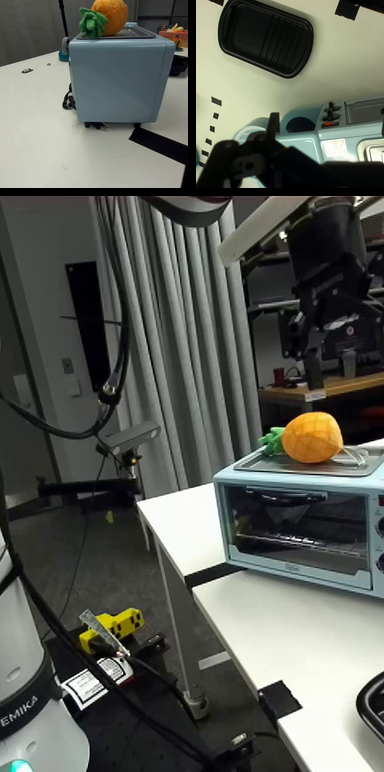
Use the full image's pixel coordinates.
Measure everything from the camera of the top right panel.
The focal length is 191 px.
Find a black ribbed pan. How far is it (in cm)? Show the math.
Location: (266, 36)
Opposite edges: (219, 20), (310, 54)
Size in pixels = √((310 - 219)² + (54 - 20)²) = 97 px
Physical size ≈ 25.7 cm
Distance from the camera = focal length · physical size / size in pixels = 191 · 25.7 / 97 = 50.6 cm
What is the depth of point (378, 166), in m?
0.09
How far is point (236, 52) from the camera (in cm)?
52.7
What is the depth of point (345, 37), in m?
0.47
